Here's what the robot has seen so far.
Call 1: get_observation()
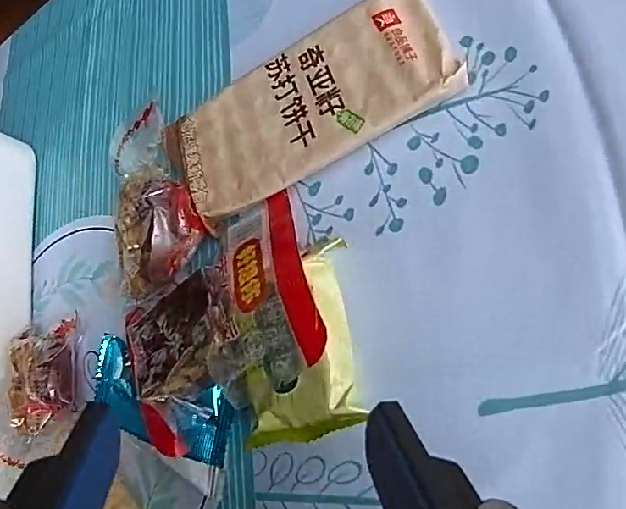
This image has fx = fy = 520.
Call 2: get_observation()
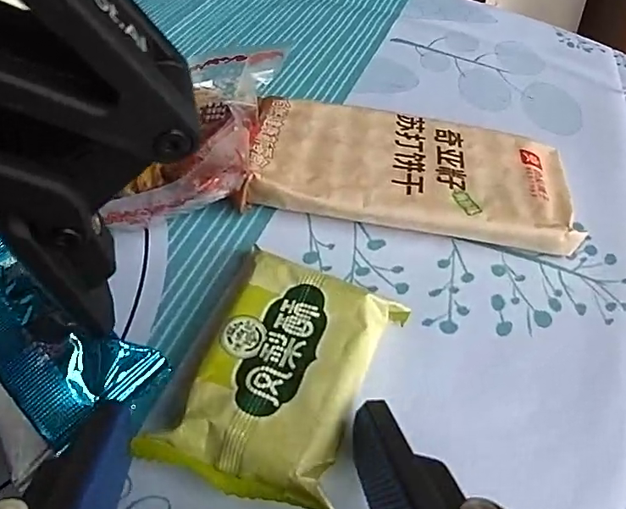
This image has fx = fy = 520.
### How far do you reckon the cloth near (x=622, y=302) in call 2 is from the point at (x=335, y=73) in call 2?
156 mm.

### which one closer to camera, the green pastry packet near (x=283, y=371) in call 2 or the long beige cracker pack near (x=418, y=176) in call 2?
The green pastry packet.

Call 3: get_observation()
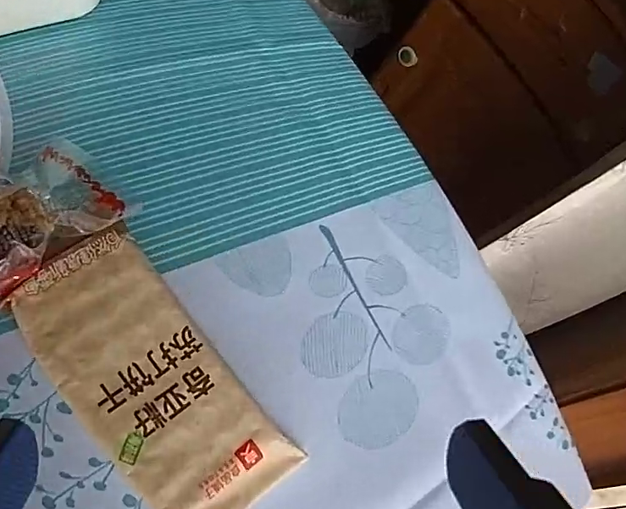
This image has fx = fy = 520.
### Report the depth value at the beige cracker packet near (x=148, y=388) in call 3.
170 mm.

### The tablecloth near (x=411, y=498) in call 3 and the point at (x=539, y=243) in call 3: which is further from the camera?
The point at (x=539, y=243) in call 3.

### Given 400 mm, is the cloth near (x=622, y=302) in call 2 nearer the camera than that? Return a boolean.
True

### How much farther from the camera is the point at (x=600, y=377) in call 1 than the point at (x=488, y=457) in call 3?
43 mm.

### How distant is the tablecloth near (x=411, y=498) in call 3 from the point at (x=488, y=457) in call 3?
135 mm.

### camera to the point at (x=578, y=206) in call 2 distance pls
184 mm.

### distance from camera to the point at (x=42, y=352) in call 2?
116 mm.

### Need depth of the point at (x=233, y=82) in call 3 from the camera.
265 mm.

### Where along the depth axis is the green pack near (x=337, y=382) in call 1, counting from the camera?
163 mm.

